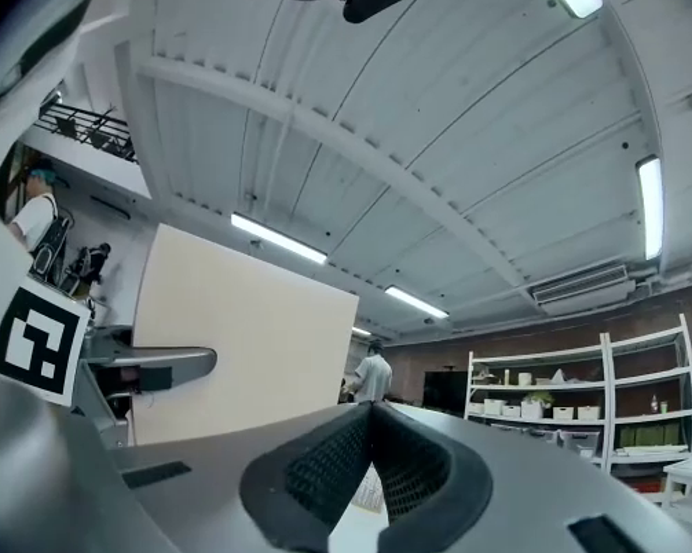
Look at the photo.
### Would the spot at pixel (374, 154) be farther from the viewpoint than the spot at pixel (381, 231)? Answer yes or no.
No

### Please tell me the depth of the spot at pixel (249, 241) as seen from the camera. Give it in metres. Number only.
3.50

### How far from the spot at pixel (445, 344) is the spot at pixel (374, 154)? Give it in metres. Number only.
4.14

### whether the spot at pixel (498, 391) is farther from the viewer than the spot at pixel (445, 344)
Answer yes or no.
No

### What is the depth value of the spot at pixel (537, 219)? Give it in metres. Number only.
1.47

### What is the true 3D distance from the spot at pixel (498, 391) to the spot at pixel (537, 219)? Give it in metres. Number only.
2.40

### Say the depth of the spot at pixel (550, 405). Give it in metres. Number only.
1.48

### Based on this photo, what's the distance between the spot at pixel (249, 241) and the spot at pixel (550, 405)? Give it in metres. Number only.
5.04

